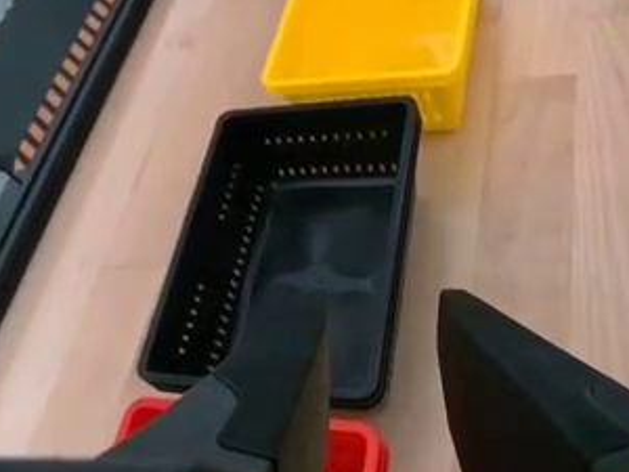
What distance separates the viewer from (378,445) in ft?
0.854

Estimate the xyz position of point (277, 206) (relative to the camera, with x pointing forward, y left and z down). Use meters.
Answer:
(0.405, 0.022, -0.018)

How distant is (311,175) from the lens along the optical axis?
39.9 centimetres

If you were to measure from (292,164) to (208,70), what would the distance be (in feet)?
0.522

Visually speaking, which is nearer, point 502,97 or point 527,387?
point 527,387

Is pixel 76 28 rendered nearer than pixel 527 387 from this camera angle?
No

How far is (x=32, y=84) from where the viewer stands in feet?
6.749

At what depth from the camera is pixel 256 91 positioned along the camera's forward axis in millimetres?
482

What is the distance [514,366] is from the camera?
7.8cm

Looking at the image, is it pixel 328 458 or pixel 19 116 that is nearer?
pixel 328 458

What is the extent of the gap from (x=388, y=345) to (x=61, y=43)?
211.0 cm

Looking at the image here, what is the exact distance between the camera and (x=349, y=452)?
280mm

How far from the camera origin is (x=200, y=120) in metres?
0.488

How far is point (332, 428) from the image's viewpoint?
0.877ft

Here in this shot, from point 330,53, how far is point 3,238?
0.836 feet

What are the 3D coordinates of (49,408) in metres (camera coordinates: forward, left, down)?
(0.405, 0.156, 0.101)

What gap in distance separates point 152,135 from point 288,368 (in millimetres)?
444

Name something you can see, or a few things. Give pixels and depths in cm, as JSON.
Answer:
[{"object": "black basket", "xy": [298, 254], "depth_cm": 39.2}]
